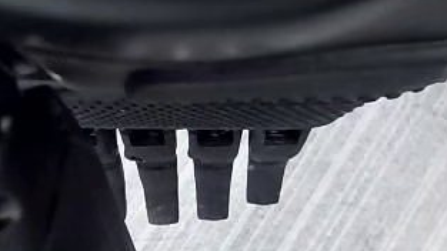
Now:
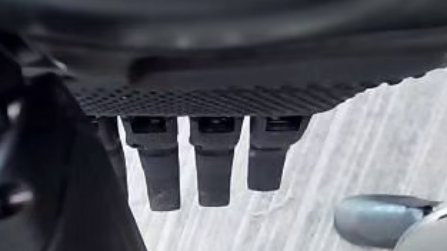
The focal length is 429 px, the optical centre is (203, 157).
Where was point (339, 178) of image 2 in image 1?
out of view
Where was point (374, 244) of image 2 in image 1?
out of view
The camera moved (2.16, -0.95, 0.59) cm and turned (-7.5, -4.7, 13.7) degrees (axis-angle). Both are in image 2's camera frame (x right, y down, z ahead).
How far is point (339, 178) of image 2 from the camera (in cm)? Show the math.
Same point in image 1: out of view, so can't triangulate
Depth by eye ~ 53.8 cm
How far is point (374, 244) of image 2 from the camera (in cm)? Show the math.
Same point in image 1: out of view, so can't triangulate
Depth by eye ~ 51.0 cm
